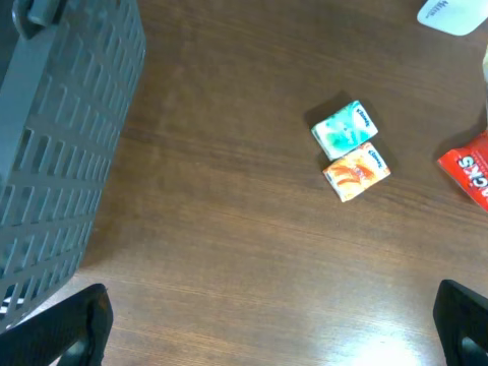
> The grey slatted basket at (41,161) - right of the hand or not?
Nope
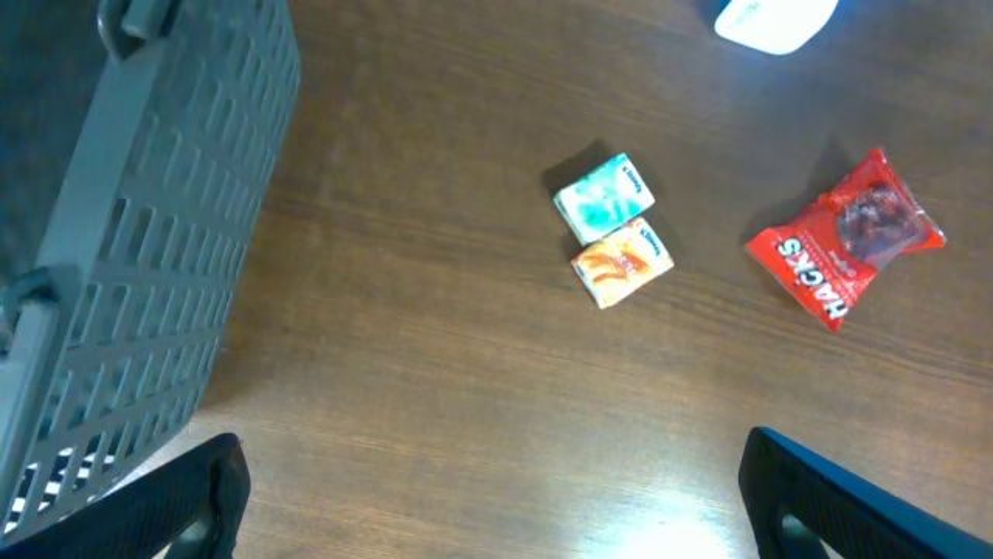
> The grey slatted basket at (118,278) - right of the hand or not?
Nope
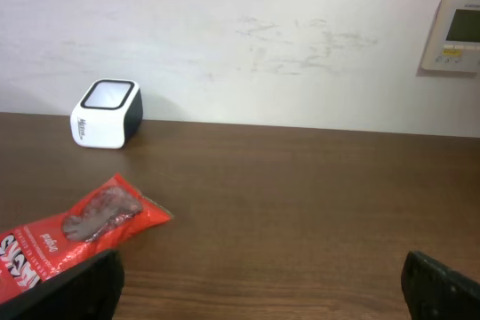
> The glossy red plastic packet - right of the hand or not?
Nope
